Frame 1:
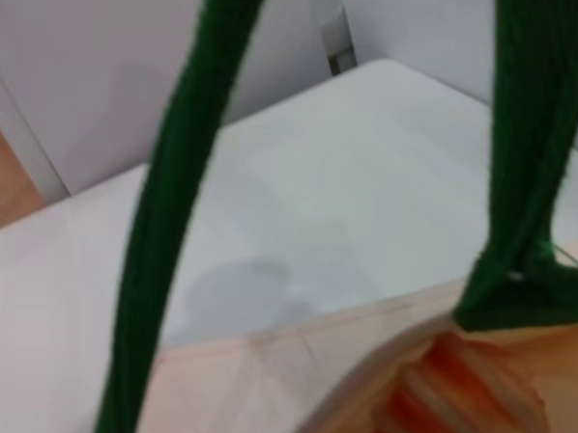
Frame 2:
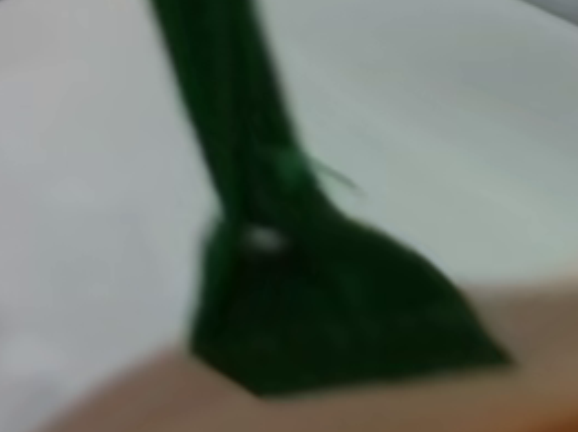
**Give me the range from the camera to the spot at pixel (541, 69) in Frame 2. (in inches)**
21.3

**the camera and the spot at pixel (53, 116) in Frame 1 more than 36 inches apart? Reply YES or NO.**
NO.

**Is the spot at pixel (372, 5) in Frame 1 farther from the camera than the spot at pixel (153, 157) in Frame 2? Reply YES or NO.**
YES.

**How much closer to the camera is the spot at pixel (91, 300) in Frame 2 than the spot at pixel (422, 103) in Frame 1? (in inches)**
4.8

